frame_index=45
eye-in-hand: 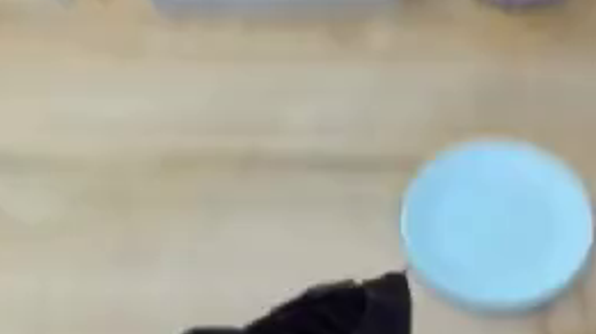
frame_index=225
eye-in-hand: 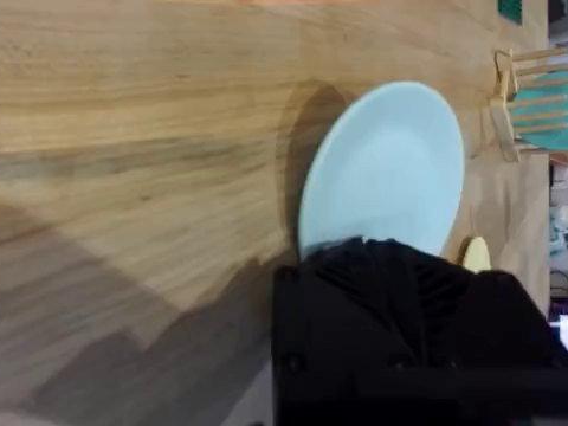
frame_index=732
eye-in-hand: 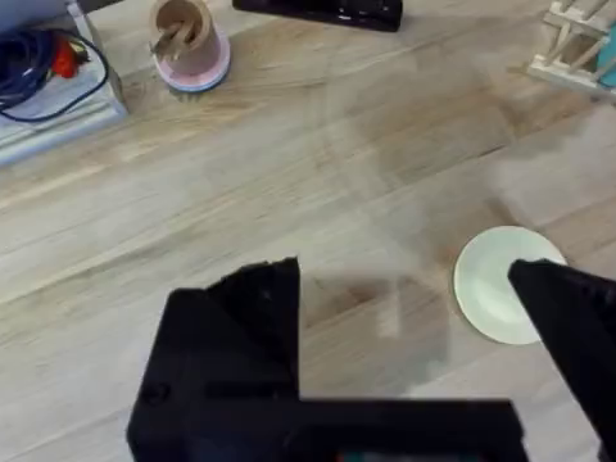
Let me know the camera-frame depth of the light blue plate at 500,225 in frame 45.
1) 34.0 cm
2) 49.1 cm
2) 49.1 cm
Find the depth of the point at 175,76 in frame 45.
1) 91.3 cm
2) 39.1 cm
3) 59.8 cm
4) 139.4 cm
3) 59.8 cm
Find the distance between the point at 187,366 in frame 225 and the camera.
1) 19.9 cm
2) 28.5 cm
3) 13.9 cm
3) 13.9 cm
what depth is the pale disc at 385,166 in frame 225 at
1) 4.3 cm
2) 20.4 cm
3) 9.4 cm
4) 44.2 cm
2) 20.4 cm
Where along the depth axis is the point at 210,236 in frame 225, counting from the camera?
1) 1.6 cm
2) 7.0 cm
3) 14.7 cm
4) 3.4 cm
3) 14.7 cm
